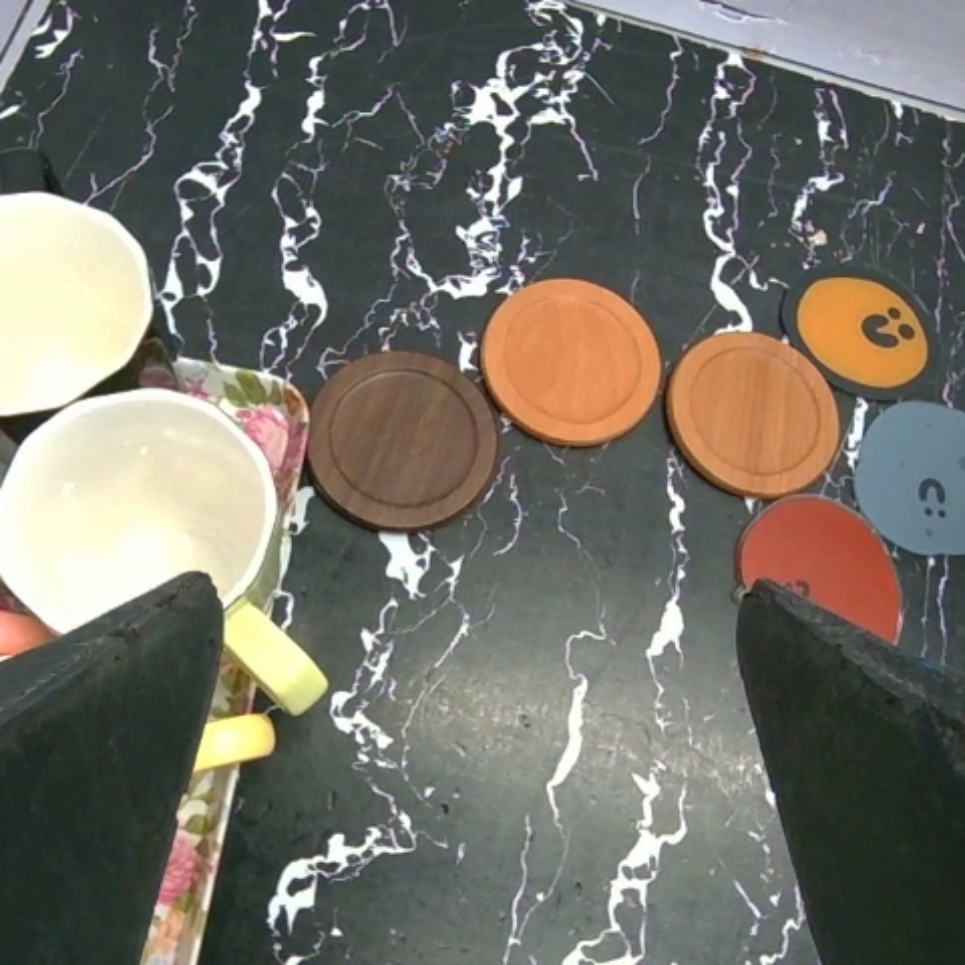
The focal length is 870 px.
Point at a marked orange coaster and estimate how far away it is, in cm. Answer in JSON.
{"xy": [859, 332], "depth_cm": 46.8}
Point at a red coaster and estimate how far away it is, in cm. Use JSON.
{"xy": [817, 563], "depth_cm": 41.9}
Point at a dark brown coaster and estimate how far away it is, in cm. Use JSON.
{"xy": [401, 439], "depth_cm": 40.4}
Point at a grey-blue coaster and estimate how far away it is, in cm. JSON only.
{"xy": [929, 477], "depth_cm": 44.6}
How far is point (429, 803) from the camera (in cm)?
36.1
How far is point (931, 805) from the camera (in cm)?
8.5
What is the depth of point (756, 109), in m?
0.510
